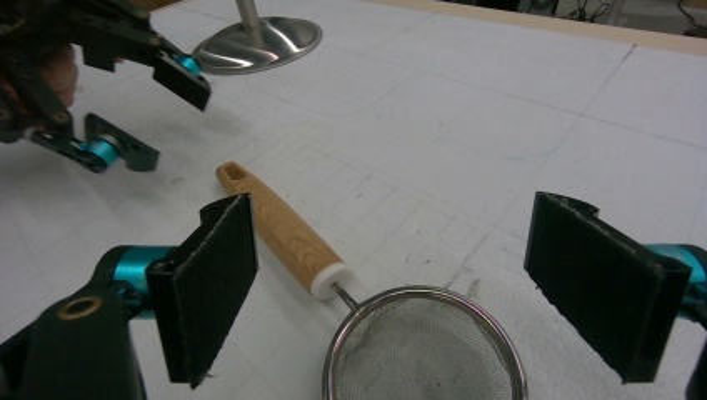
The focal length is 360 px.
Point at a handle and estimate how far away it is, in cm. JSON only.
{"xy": [315, 265], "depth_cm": 15.7}
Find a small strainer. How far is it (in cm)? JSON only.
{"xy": [421, 345], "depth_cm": 14.5}
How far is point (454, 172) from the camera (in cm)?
21.7
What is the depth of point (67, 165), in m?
0.275
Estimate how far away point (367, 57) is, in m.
0.348
